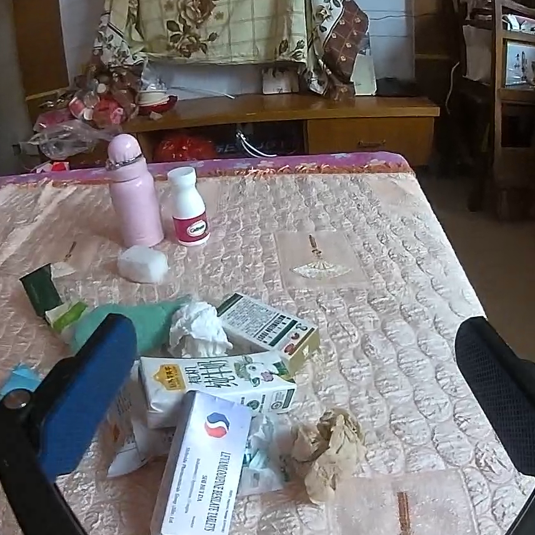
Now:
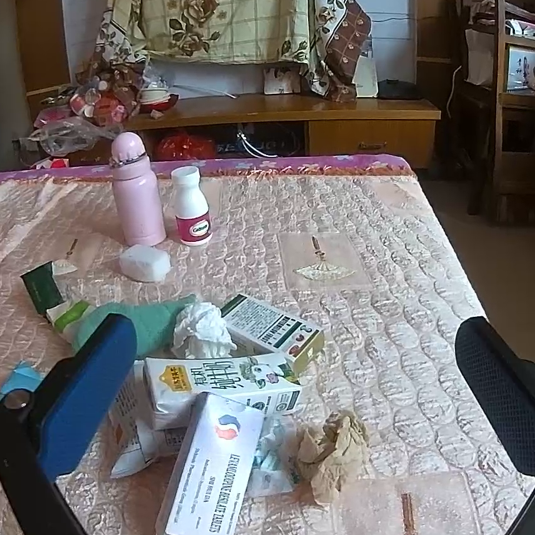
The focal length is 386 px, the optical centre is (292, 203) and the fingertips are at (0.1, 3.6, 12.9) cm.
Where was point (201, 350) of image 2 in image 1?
[197, 349]
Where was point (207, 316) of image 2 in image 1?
[203, 315]
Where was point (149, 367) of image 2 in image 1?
[143, 367]
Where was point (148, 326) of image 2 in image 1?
[146, 326]
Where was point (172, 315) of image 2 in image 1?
[168, 315]
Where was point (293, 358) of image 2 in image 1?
[288, 356]
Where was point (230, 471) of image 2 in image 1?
[222, 469]
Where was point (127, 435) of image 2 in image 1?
[123, 435]
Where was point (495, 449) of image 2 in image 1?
[493, 447]
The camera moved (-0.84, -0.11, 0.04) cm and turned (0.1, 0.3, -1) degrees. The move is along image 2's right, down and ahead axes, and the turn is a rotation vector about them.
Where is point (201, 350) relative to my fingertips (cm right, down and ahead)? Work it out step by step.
Same point in image 1: (197, 349)
Lens distortion: too large to triangulate
Depth by eye ≈ 32.7 cm
Right of the camera ≈ -8.3 cm
Down from the camera ≈ 13.4 cm
From the fingertips = (right, down, depth) - fingertips = (-8.3, 13.4, 32.7) - (0.1, 3.6, 12.9) = (-8.4, 9.8, 19.8) cm
Would the fingertips close on that exact spot? no
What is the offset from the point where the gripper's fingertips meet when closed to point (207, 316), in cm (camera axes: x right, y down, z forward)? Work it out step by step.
Same point in image 1: (203, 315)
Lens distortion: small
Corrected for the turn = (203, 315) rotated by (-0.1, -0.3, 1) degrees = (199, 314)
Parallax in x = 199 - 207 = -8 px, too small to triangulate
Depth by eye ≈ 33.7 cm
Right of the camera ≈ -7.8 cm
Down from the camera ≈ 10.3 cm
From the fingertips = (right, down, depth) - fingertips = (-7.8, 10.3, 33.7) - (0.1, 3.6, 12.9) = (-7.9, 6.7, 20.8) cm
Would the fingertips close on that exact spot? no
